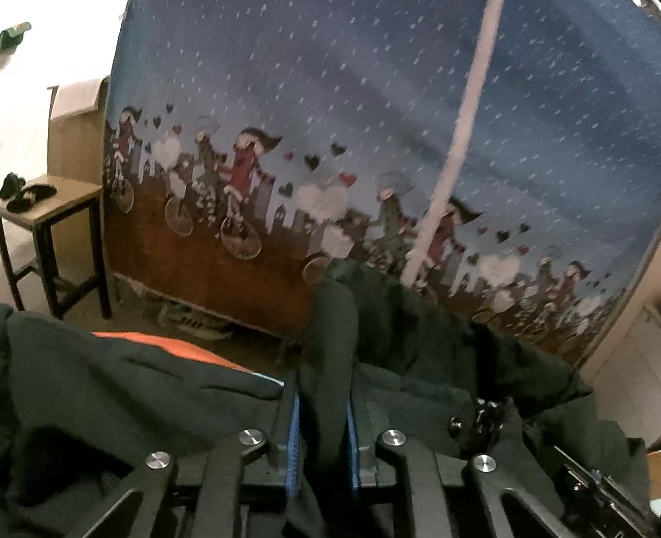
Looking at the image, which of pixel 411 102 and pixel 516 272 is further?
pixel 516 272

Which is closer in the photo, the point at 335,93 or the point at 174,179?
the point at 335,93

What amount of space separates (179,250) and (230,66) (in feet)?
1.362

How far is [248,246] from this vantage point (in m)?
0.595

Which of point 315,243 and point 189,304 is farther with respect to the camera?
point 189,304

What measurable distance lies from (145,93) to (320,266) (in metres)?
0.548

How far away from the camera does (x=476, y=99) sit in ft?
1.392

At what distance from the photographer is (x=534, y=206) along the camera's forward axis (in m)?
0.488

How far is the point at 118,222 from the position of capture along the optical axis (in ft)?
2.086

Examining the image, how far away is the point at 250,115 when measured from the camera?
0.478 metres

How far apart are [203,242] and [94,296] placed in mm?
464

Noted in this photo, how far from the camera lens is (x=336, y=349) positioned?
0.293 ft

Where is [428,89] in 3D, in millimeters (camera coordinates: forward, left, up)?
(424, -164, 304)

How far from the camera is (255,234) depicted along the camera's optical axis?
1.906 feet

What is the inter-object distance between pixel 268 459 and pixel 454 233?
538 mm

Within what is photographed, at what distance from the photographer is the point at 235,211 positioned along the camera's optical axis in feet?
1.858

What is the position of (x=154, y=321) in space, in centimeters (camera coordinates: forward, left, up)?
(72.7, 48.8, -13.4)

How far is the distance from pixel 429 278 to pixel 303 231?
0.850ft

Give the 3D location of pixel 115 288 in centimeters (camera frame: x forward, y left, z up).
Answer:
(71.8, 62.2, -4.0)

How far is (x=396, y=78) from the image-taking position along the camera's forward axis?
1.385 feet

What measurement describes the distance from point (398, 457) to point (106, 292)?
86.7cm

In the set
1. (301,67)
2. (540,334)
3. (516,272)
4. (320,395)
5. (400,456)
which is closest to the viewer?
(400,456)

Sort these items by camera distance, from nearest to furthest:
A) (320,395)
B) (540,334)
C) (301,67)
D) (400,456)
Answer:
1. (400,456)
2. (320,395)
3. (301,67)
4. (540,334)
